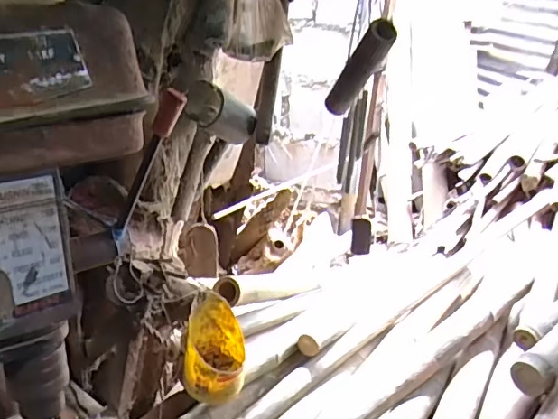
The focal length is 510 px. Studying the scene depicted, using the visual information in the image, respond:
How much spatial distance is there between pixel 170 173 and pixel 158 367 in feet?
1.143

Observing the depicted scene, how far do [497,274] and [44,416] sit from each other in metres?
1.236

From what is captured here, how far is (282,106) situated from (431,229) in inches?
33.03

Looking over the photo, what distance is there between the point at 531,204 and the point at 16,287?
190.3 centimetres

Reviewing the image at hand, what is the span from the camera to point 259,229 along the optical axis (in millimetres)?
1529

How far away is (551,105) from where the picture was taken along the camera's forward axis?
2591 mm

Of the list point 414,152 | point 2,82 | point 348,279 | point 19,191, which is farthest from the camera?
point 414,152

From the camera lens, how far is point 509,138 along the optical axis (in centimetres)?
212.3

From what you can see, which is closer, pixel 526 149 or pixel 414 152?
pixel 526 149

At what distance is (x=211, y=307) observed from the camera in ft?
2.602

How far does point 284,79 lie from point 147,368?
5.199ft

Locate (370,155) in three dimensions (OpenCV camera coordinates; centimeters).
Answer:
(39.4, -23.1, 218.4)

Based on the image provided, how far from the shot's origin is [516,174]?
1.935 meters

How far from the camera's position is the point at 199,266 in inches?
36.65

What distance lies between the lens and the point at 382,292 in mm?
1529

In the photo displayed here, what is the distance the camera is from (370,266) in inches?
73.49

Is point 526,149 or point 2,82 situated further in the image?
point 526,149

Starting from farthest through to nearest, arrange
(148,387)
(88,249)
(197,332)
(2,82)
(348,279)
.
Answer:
(348,279), (148,387), (197,332), (88,249), (2,82)

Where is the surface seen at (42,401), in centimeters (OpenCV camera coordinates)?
(-17.1, 13.9, 36.7)

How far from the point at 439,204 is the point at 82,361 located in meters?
1.649

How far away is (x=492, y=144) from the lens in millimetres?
2140

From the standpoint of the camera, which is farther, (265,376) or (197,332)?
(265,376)

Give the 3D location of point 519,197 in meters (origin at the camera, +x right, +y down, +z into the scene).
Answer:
(0.911, -0.046, 1.924)
